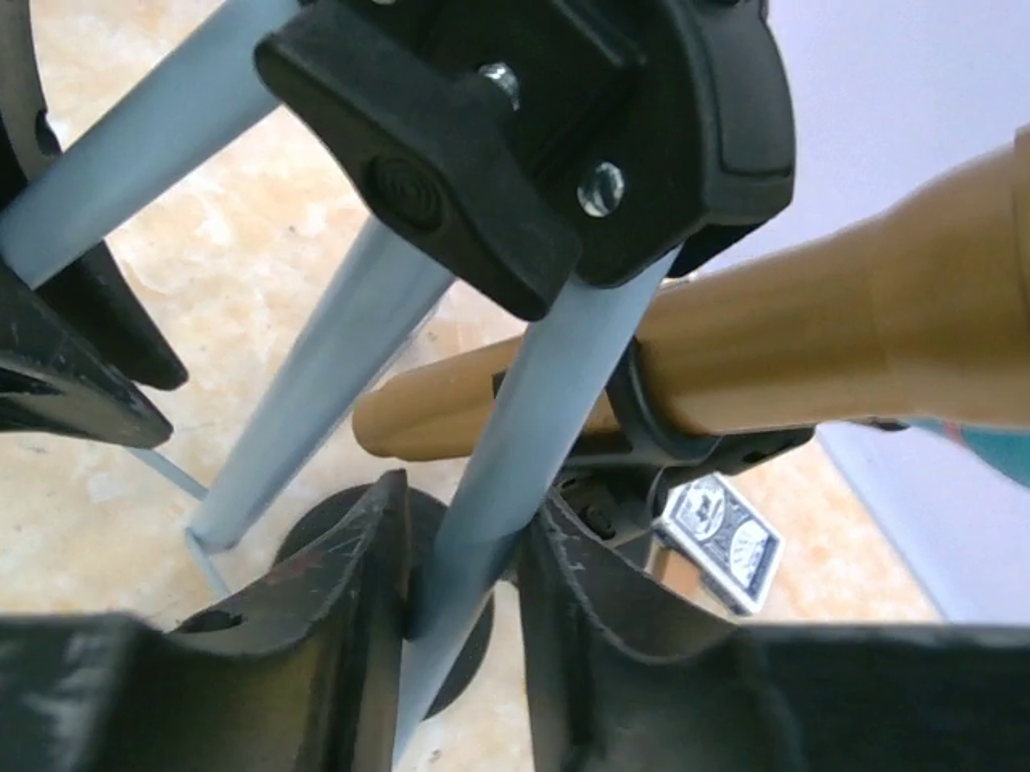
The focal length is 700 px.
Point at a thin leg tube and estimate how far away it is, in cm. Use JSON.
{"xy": [575, 344], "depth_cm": 10.2}
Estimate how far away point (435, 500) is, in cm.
37.0
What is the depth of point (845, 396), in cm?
12.1
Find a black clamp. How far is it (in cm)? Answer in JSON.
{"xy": [556, 135], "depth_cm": 8.3}
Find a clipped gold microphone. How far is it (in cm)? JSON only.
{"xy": [968, 312], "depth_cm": 9.8}
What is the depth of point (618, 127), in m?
0.082
